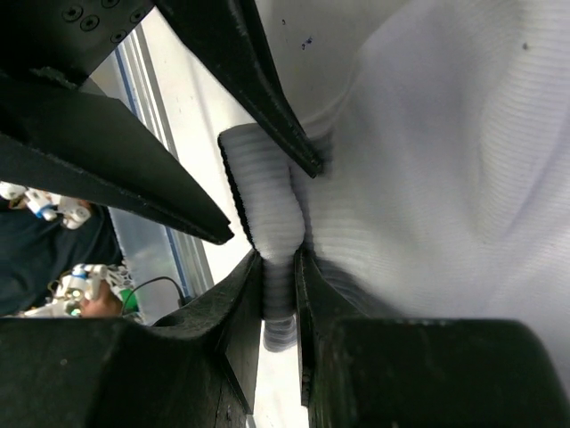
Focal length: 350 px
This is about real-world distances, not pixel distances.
How far is it from point (254, 124) over to point (290, 203)? No need to be exact.
About 0.03 m.
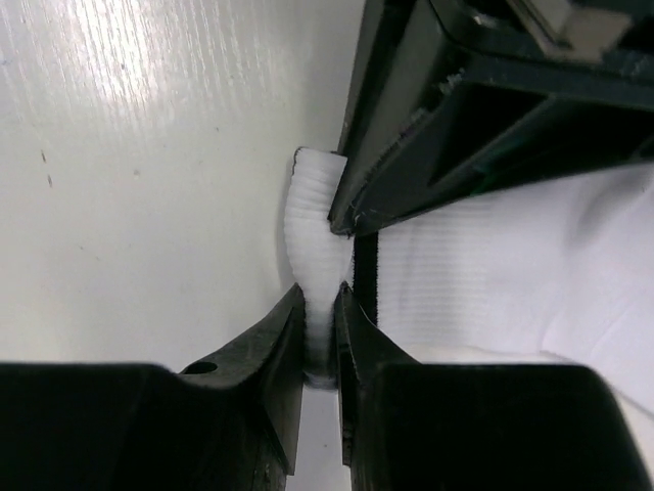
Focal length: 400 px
How far is it from point (540, 64) over to point (36, 24)? No need to be exact.
About 0.14 m.
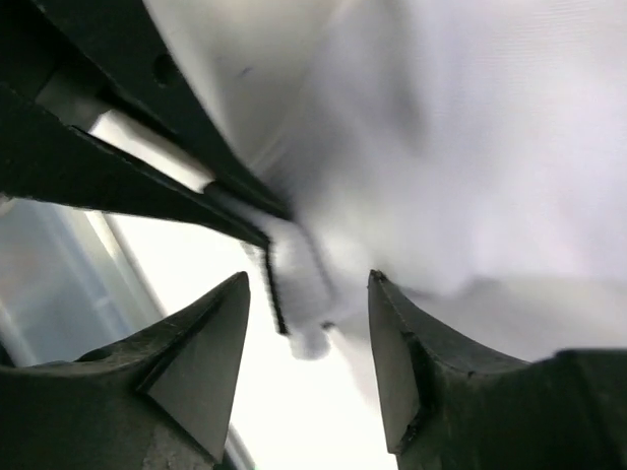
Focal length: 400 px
How far is it from point (358, 102) over to point (182, 269)? No need to be exact.
About 0.16 m.
